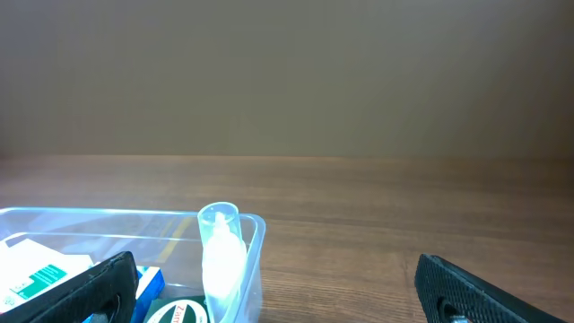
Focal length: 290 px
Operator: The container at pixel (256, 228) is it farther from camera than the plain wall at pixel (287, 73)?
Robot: no
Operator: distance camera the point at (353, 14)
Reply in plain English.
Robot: The point at (353, 14) sits about 49.4cm away.
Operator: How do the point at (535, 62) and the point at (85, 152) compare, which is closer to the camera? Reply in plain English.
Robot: That's the point at (535, 62).
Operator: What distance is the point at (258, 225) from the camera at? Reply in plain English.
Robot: Somewhere near 26.7cm.
